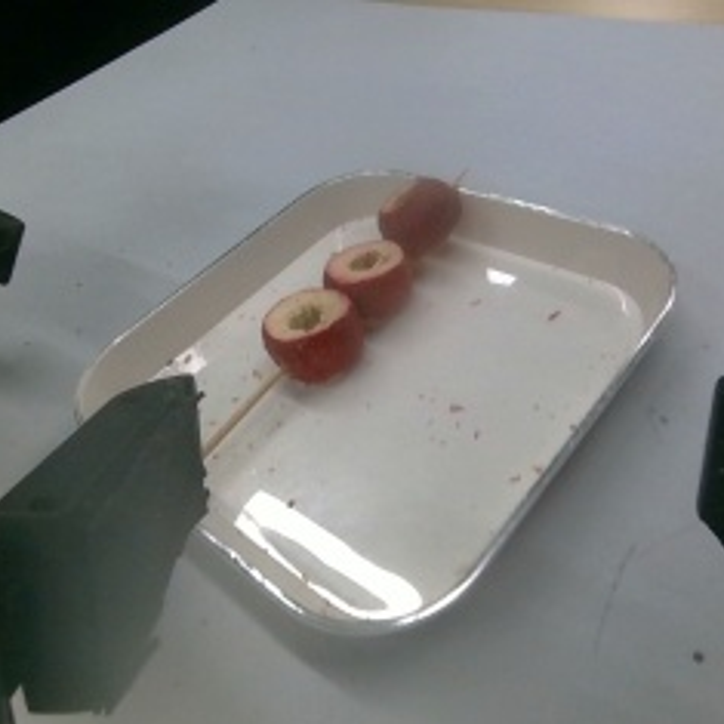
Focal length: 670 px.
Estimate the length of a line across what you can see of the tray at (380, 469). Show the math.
Real span ≈ 14.8 cm
Opposite edges: (216, 546), (522, 204)
Span in pixels = √((522 − 216)² + (546 − 204)²) = 459 px
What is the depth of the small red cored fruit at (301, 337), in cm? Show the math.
Real span ≈ 3.0 cm
Opposite edges: (263, 337), (362, 337)
Span in pixels = 362 − 263 = 99 px
Distance = focal length × real span ÷ span in pixels = 670 × 3.0 ÷ 99 = 20.3 cm
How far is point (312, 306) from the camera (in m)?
0.212
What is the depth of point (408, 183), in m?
0.260
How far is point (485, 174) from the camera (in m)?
0.284
